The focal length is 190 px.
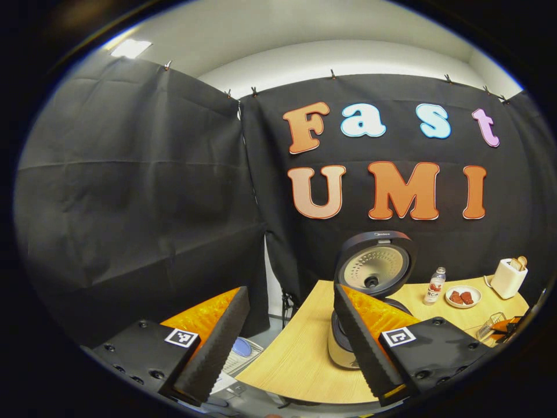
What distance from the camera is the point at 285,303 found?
1229 millimetres

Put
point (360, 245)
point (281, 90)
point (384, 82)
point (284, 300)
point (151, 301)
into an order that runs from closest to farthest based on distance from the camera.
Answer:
1. point (360, 245)
2. point (151, 301)
3. point (384, 82)
4. point (281, 90)
5. point (284, 300)

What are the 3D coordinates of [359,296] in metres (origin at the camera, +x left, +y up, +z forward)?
(-0.061, -0.076, 0.117)

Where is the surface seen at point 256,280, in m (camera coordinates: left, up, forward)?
(0.141, -0.495, 1.048)

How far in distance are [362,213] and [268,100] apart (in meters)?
1.002

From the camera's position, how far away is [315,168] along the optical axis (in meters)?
0.945

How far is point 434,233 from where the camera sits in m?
0.653

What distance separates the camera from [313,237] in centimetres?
101.5

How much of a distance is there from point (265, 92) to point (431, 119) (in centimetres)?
105.7

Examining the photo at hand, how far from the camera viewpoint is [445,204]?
0.609m

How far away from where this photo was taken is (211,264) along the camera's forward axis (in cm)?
72.3

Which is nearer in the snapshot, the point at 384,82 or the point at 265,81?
the point at 384,82

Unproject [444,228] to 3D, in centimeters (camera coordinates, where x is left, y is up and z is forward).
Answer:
(-79.3, -10.4, 62.0)

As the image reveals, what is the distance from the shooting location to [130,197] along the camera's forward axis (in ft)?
1.476

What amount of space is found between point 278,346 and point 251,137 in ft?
4.066

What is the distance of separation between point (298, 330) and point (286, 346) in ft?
0.331

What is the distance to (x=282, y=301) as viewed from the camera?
4.073ft

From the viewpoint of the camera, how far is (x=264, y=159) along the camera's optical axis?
3.609ft

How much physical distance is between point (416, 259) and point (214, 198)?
1048mm

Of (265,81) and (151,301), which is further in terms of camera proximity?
(265,81)

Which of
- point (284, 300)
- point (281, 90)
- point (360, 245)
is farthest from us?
point (284, 300)

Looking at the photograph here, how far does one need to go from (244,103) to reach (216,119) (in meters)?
0.378

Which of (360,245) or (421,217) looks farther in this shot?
(421,217)
